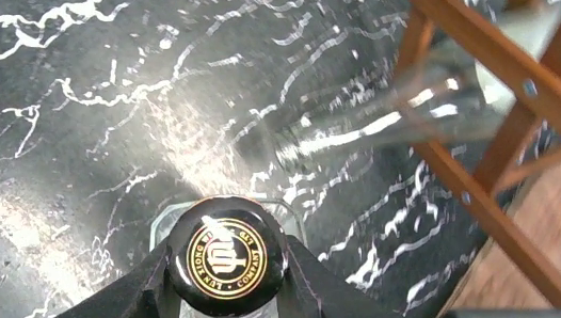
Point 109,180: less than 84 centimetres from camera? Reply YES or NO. YES.
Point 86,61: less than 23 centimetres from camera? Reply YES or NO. NO.
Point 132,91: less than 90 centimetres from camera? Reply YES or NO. YES.
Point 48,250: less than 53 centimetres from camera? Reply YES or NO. YES.
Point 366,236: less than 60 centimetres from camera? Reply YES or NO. YES.
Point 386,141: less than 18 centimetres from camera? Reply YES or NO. NO.
